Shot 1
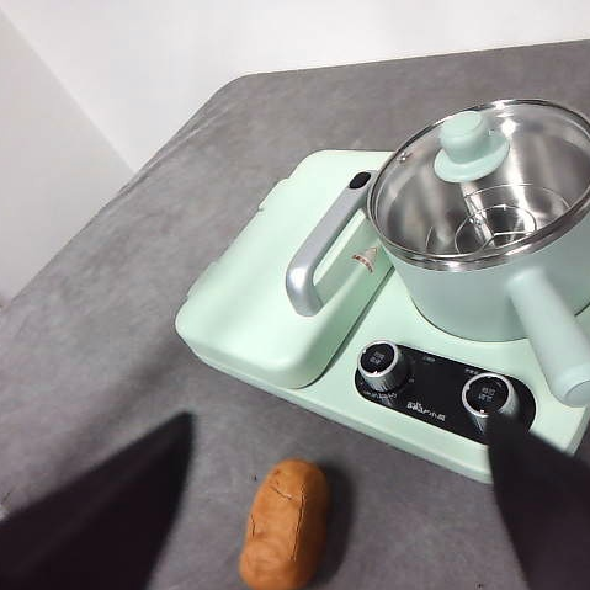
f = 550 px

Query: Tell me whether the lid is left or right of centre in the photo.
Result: right
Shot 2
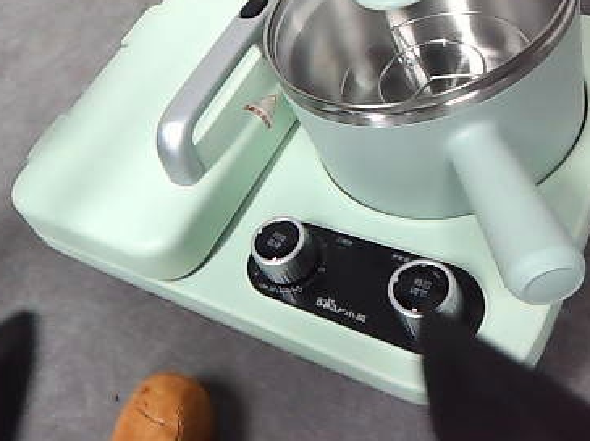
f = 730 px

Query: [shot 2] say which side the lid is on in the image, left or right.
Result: right
